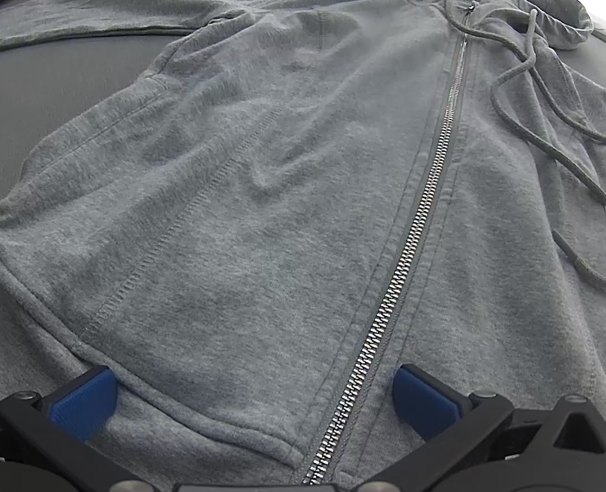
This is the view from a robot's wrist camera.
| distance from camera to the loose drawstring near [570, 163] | 20.8 centimetres. |
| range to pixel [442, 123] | 22.7 centimetres. |
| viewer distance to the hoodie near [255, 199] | 18.7 centimetres. |
